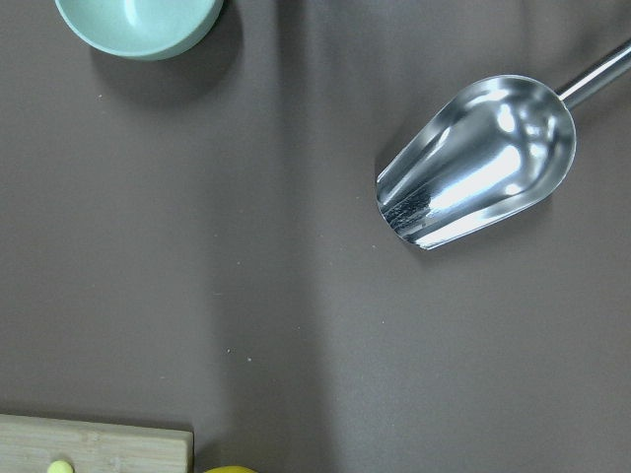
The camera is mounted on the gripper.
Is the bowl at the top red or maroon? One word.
Neither
Tell me the distance between the metal scoop at 473,163 and the surface at 542,456. Report lengths in mm. Just the number.
244
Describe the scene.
A shiny metal scoop lies on a dark grey surface, with part of a pale green bowl at the top left. At the bottom left is the corner of a light wooden object with a small yellow-green spot, and next to it the edge of something yellow.
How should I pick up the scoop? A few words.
Grip it by its handle.
How far does the surface at 245,353 lie from the point of view of this shot in mm? Just the number.
390
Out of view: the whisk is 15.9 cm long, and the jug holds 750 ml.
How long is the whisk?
The whisk is 15.9 cm long.
